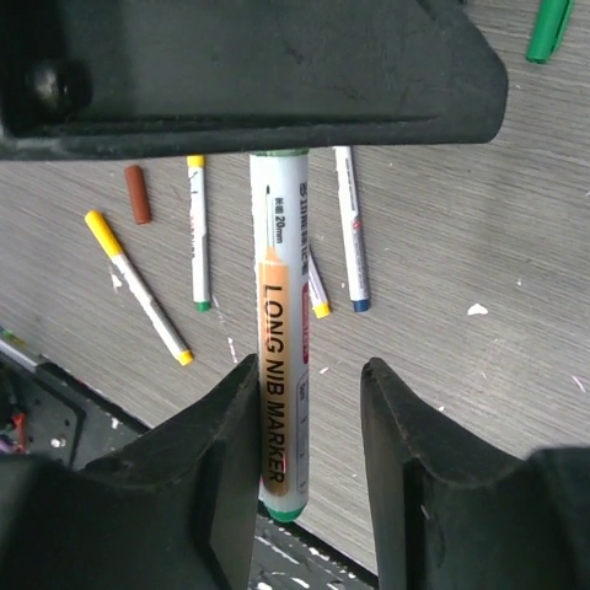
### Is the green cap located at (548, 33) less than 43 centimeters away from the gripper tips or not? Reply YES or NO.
YES

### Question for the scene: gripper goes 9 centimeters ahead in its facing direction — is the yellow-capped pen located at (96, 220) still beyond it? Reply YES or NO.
YES

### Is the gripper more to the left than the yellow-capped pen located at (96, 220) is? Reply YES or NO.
NO

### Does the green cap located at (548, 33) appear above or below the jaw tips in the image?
above

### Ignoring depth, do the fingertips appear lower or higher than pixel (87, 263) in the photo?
lower

